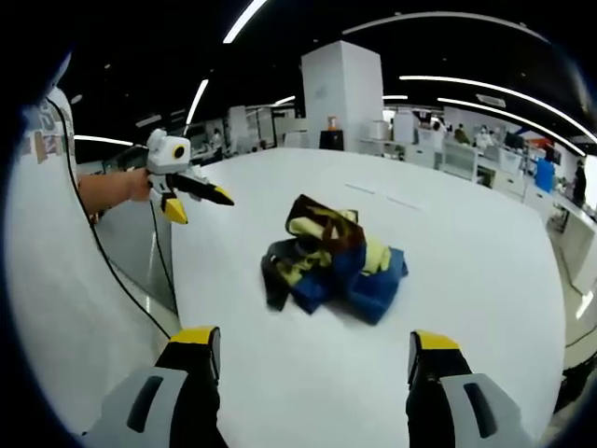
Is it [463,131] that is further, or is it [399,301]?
[463,131]

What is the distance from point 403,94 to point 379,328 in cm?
696.0

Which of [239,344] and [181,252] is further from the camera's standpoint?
[181,252]

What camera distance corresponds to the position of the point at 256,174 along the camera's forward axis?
936 millimetres

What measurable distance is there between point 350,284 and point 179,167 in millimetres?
349

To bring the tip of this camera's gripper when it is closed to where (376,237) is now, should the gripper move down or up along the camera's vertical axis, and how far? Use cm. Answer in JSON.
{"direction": "up", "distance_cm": 5.9}

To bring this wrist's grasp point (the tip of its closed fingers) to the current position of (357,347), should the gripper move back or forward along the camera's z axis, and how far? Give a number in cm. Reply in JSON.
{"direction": "forward", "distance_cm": 6.2}

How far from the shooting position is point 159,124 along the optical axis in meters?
4.03

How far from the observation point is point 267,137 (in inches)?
220.75

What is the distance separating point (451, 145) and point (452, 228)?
197.2 centimetres

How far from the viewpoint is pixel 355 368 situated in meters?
0.17

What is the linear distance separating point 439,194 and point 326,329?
0.61 m

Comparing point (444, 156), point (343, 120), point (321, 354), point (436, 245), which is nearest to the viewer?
point (321, 354)

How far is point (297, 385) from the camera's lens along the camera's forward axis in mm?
157

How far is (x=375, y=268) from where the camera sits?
25.1 cm

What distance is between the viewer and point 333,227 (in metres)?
0.26

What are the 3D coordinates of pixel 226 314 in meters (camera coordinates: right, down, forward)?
(-0.113, 0.103, 0.241)

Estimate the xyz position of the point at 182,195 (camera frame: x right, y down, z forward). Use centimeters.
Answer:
(-62.3, -21.6, 81.6)

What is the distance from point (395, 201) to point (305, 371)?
49.6 cm

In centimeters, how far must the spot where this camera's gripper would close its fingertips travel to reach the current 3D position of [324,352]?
9.1

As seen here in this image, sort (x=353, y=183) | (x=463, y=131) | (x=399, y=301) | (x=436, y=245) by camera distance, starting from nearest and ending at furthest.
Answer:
(x=399, y=301), (x=436, y=245), (x=353, y=183), (x=463, y=131)

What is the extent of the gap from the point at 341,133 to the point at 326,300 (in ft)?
9.81

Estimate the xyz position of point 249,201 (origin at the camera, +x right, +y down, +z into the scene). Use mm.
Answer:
(-189, -122, 604)

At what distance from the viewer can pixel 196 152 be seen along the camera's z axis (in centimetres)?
455.0

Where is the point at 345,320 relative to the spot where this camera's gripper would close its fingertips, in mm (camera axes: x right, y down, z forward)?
(34, 44, 96)

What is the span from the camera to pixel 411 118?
189.8 centimetres

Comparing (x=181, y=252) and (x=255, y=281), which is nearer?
(x=255, y=281)
